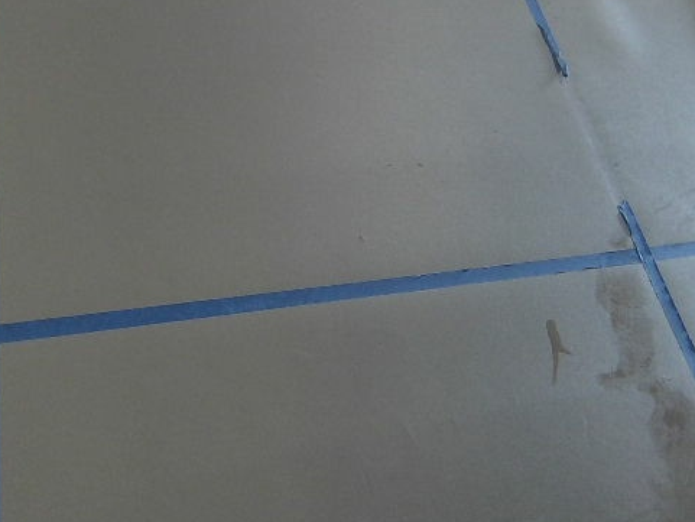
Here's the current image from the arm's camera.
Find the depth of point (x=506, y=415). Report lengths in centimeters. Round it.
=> Estimated at 38 centimeters.
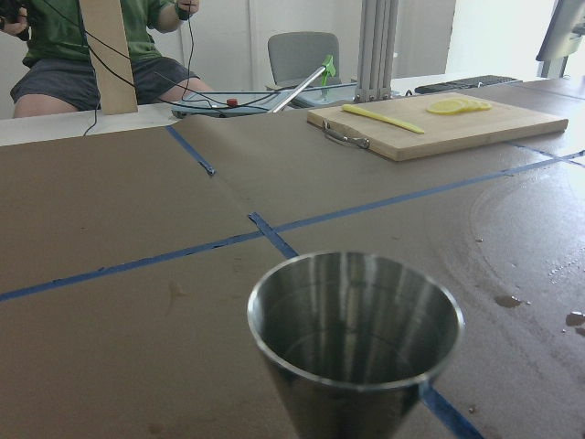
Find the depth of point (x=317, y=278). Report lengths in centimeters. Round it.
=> Estimated at 14 centimeters.
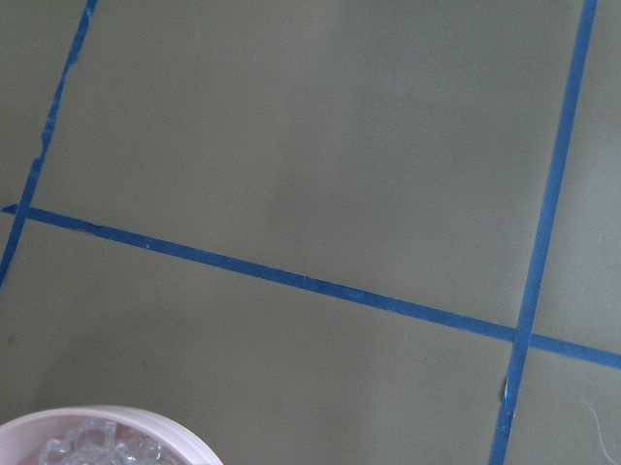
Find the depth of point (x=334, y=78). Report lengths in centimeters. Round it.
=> Estimated at 35 centimeters.
